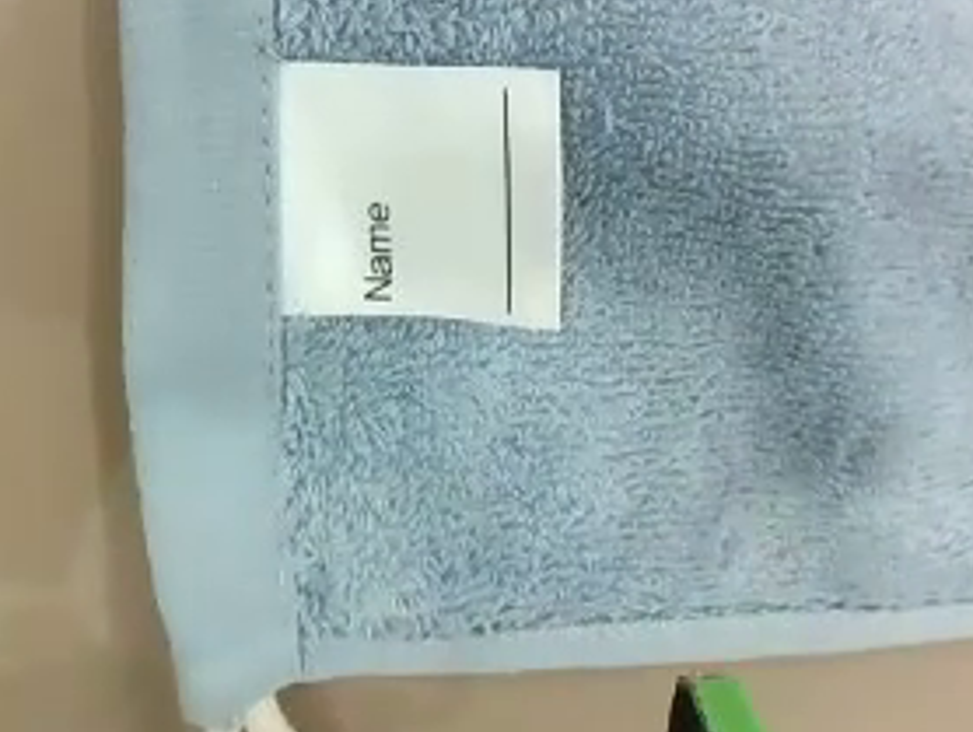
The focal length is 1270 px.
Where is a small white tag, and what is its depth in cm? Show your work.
Position in the image: (418, 169)
Endpoints: (281, 191), (561, 199)
Size in the image = √((561 − 281)² + (199 − 191)²) = 280 px
Actual size ≈ 3.4 cm
Distance from the camera = focal length × actual size ÷ size in the image = 1270 × 3.4 ÷ 280 = 15.4 cm
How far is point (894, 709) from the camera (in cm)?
18.3
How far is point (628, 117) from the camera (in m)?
0.15
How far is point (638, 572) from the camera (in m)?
0.17
